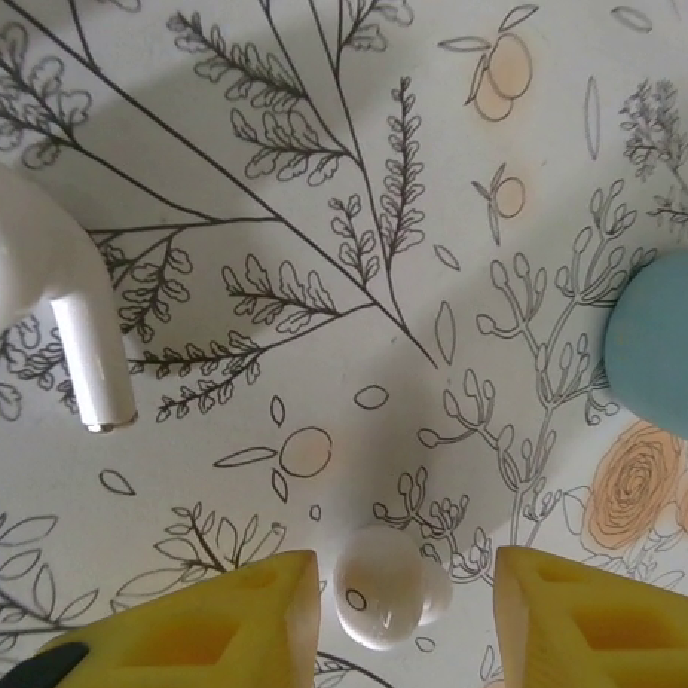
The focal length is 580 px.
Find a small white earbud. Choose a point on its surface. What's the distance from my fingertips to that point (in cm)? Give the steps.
Where the fingertips would meet: pixel (408, 577), depth ~ 9.3 cm
Small white earbud: pixel (393, 587), depth ~ 9.8 cm
Ahead = object depth - fingertip depth = 9.8 - 9.3 = 0.5 cm
Right of the fingertips ~ -0.3 cm
Down from the fingertips ~ 0.4 cm
Distance = sqrt(ahead**2 + right**2 + down**2) = sqrt(0.5**2 + (-0.3)**2 + 0.4**2) = 0.7 cm
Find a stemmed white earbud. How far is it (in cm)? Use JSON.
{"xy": [11, 268], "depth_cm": 5.4}
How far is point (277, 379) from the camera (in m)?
0.087
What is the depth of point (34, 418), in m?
0.071
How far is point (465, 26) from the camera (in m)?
0.086
